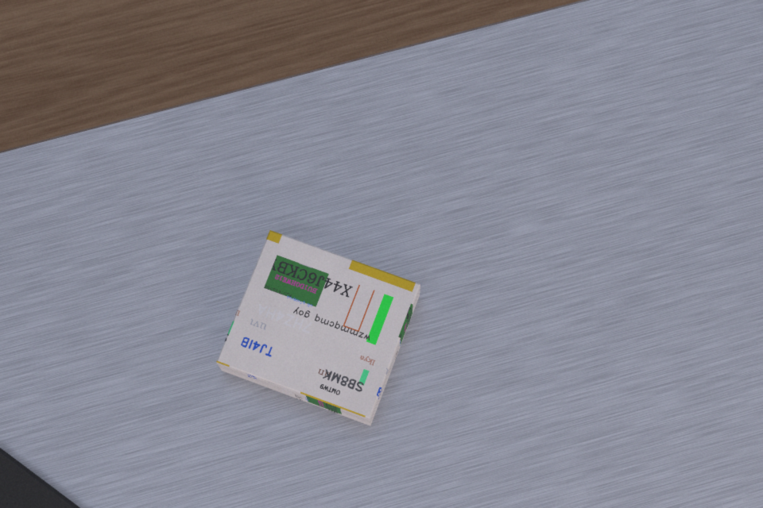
Operator: What's the distance from my viewpoint to the surface at [378, 334]?
[A] 74.6 centimeters
[B] 290.4 centimeters
[C] 147.2 centimeters
[D] 573.2 centimeters
Robot: A
Operator: In the actual world, the surface at [381, 361] is how far from the box seen at [319, 327]?
[A] 2.2 centimeters
[B] 3.7 centimeters
Robot: B
Operator: How far from the surface at [276, 390] is the surface at [234, 182]?
[A] 5.8 centimeters
[B] 2.8 centimeters
[C] 11.9 centimeters
[D] 1.4 centimeters
Robot: C
Operator: What's the depth of the surface at [304, 287] in this frame?
[A] 32.3 centimeters
[B] 75.2 centimeters
[C] 49.3 centimeters
[D] 114.7 centimeters
Robot: B
Operator: Estimate how far from the lens the box seen at [319, 327] is.
[A] 74.7 centimeters
[B] 40.5 centimeters
Robot: A
